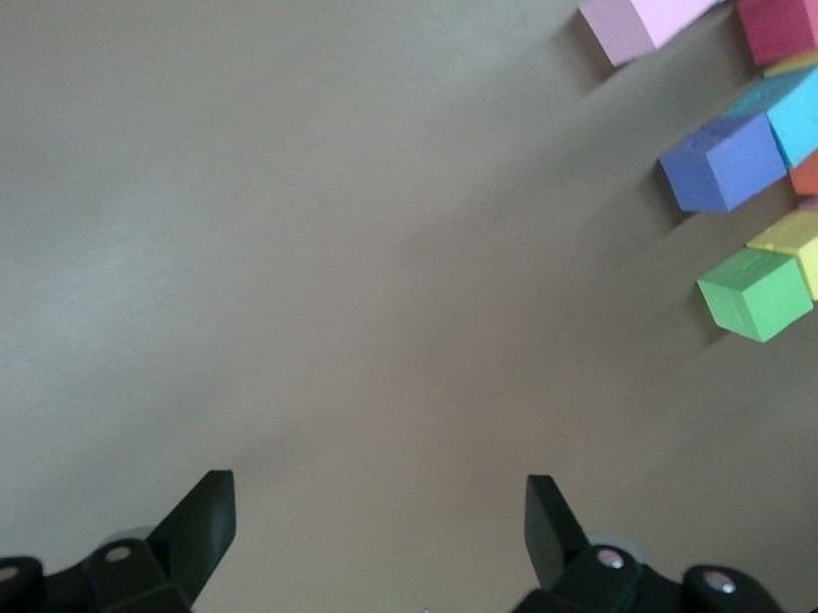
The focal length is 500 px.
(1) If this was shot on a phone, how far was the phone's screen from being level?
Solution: 17°
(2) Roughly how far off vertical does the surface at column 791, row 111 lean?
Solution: 89°
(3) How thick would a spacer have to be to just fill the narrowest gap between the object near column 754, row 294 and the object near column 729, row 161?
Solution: 69 mm
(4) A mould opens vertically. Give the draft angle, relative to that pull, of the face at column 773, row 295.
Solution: 89°
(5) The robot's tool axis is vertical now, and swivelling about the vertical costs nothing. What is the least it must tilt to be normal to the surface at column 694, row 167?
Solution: 88°
